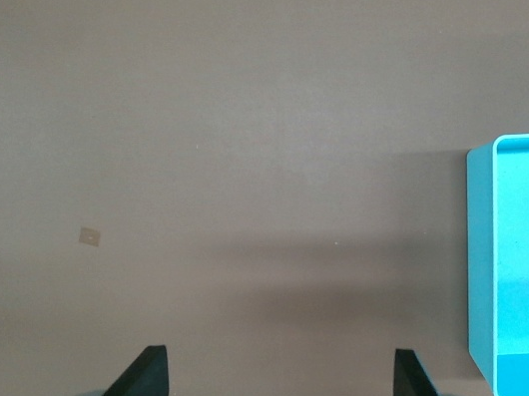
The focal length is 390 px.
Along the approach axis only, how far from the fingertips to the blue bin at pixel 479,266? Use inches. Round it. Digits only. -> 13
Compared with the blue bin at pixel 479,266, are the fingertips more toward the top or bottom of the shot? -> bottom
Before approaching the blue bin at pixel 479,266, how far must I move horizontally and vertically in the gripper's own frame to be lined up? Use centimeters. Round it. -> 24 right / 4 down
